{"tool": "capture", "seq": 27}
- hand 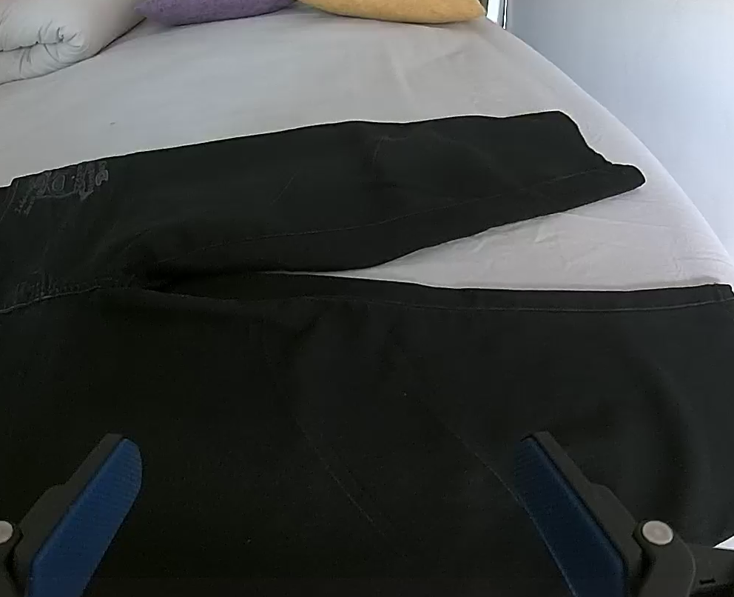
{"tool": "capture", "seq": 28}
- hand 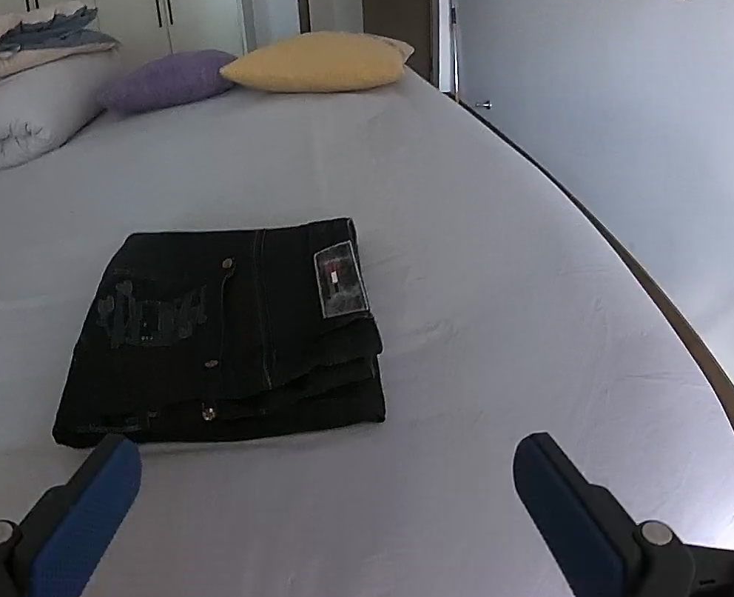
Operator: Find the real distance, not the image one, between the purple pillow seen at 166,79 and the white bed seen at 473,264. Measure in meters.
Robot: Around 0.982 metres.
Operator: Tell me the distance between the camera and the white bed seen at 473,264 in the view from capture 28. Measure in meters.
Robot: Approximately 0.452 metres.
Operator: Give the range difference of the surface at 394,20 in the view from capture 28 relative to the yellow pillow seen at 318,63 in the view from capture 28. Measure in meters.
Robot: 1.398 metres farther.
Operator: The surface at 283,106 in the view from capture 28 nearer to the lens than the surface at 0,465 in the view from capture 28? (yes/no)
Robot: No
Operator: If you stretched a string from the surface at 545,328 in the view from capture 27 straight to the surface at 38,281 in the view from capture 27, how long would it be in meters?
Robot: I get 0.344 metres.
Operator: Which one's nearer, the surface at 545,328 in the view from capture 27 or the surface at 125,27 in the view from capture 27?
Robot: That's the surface at 545,328 in the view from capture 27.
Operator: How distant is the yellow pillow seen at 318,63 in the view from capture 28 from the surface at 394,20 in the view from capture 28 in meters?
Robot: It's about 1.802 metres.
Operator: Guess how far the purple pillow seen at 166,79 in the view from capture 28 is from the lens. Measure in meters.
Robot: The camera is 1.000 metres from the purple pillow seen at 166,79 in the view from capture 28.
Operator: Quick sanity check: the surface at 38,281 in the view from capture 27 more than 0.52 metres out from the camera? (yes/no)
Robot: No
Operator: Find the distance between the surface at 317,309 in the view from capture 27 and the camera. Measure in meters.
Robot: The surface at 317,309 in the view from capture 27 sits about 0.267 metres away.
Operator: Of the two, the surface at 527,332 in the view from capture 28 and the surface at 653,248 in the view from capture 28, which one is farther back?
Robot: I'd go with the surface at 653,248 in the view from capture 28.
